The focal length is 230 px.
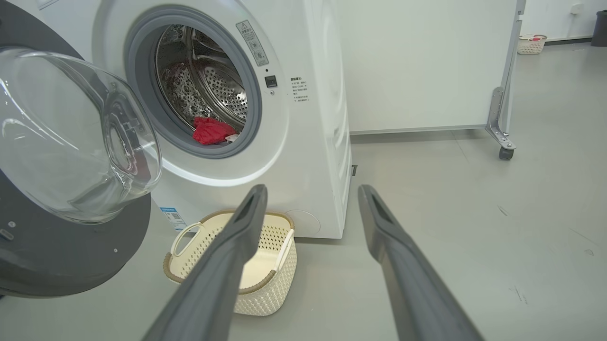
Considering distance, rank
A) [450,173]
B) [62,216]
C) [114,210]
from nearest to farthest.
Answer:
[62,216] → [114,210] → [450,173]

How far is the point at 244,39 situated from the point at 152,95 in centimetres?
30.1

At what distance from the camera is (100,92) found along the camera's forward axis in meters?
0.38

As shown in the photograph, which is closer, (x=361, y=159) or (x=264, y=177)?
(x=264, y=177)

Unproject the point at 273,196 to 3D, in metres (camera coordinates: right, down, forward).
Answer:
(-0.075, 0.017, 0.581)

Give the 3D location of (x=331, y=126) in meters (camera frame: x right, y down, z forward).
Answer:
(0.060, -0.135, 0.495)

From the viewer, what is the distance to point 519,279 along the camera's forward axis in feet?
1.53

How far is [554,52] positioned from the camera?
2.06 meters

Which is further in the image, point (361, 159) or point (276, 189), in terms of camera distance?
point (361, 159)

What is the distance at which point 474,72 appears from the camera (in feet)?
2.67

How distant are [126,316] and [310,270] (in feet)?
1.59

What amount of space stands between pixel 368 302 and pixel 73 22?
839 mm

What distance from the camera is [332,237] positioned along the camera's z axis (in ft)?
2.06

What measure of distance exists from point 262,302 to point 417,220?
1.553 ft

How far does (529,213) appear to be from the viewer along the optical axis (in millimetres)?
599

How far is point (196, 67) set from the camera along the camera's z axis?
28.23 inches

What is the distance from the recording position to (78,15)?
422 mm

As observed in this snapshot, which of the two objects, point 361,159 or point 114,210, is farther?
point 361,159

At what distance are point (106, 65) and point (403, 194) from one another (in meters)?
0.86

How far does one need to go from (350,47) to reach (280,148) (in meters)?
0.62

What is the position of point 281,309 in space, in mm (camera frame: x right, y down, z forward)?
(-48, 272, 517)

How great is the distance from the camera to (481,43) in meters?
0.76

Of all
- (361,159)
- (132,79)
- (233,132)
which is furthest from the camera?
(361,159)
